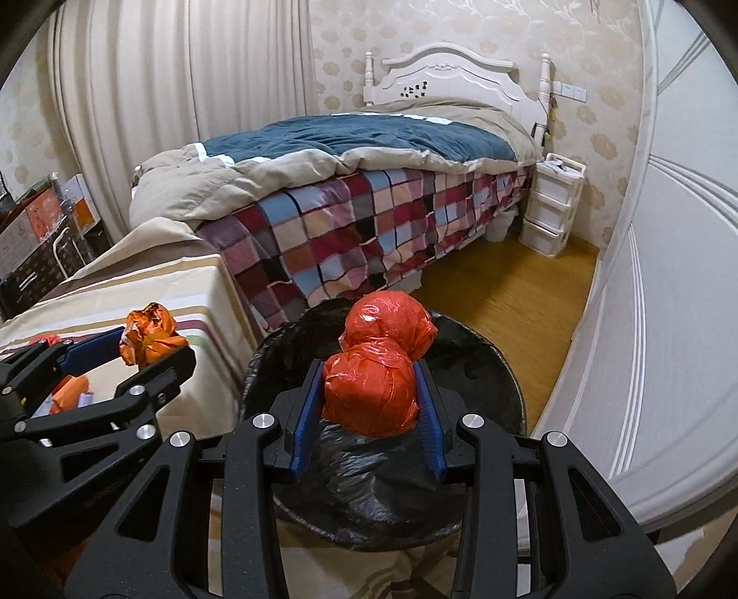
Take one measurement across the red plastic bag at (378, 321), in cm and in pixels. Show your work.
True size ≈ 4.6 cm
Edge pixels: (346, 317), (437, 330)
Apparent size = √((437 - 346)² + (330 - 317)²) = 92 px
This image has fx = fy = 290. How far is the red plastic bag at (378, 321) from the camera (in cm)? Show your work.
Depth = focal length · true size / apparent size = 290 · 4.6 / 92 = 14.5 cm
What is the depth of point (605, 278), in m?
0.798
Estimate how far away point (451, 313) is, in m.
1.146
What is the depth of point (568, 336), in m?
1.008
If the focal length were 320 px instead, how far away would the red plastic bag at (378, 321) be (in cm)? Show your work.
Depth = focal length · true size / apparent size = 320 · 4.6 / 92 = 16.0 cm
